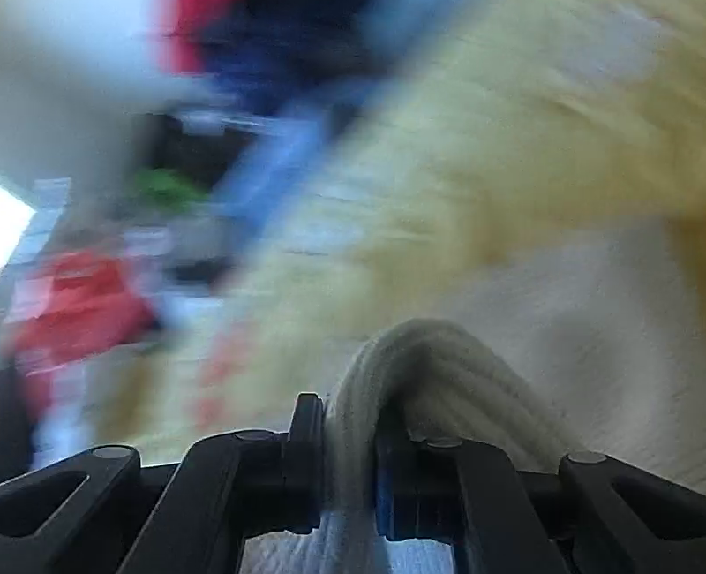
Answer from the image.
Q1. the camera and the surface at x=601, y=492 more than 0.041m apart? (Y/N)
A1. Y

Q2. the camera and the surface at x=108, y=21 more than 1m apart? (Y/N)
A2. Y

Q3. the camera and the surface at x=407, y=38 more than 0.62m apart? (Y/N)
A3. Y

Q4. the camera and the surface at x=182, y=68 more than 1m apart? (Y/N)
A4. Y

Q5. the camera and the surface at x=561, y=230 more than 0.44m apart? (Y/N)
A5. N

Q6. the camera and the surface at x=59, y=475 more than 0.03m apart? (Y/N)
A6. Y

